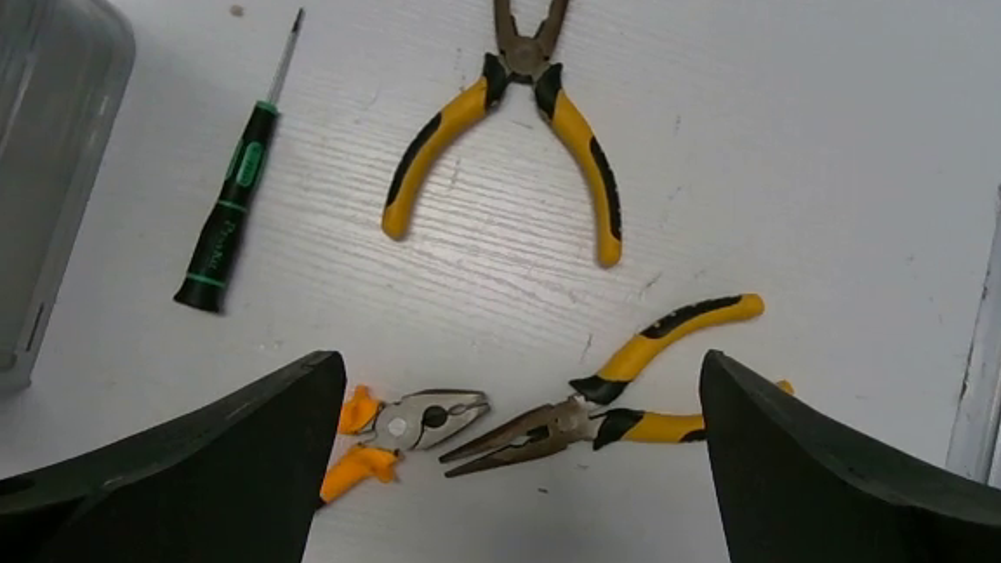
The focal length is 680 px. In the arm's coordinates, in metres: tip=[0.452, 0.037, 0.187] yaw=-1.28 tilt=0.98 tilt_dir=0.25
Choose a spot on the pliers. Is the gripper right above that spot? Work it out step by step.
Pliers: at (523, 58)
Spot straight below the gripper: (510, 363)
Gap right in the image ≈ 0.003 m
Gap up in the image ≈ 0.140 m
Image right, in the arm's axes = (cos(yaw), sin(yaw)) = (cos(-1.28), sin(-1.28)) = (0.287, -0.958)
Image up, in the arm's axes = (-sin(yaw), cos(yaw)) = (0.958, 0.287)
Move = gap right × image right + gap up × image up = 0.003 × (0.287, -0.958) + 0.140 × (0.958, 0.287) = (0.135, 0.037) m
Goal = tip + move = (0.452, 0.037) + (0.135, 0.037) = (0.587, 0.074) m
Length of the move = √(0.135² + 0.037²) = 0.140 m
Lined up (within 0.02 m)? 0.140 ≥ 0.02, so no
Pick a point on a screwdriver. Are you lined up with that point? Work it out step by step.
Screwdriver: at (223, 233)
Spot straight below the gripper: (510, 363)
Gap right in the image ≈ -0.128 m
Gap up in the image ≈ 0.056 m
Image right, in the arm's axes = (cos(yaw), sin(yaw)) = (cos(-1.28), sin(-1.28)) = (0.287, -0.958)
Image up, in the arm's axes = (-sin(yaw), cos(yaw)) = (0.958, 0.287)
Move = gap right × image right + gap up × image up = -0.128 × (0.287, -0.958) + 0.056 × (0.958, 0.287) = (0.017, 0.139) m
Goal = tip + move = (0.452, 0.037) + (0.017, 0.139) = (0.469, 0.176) m
Length of the move = √(0.017² + 0.139²) = 0.140 m
Lined up (within 0.02 m)? 0.140 ≥ 0.02, so no
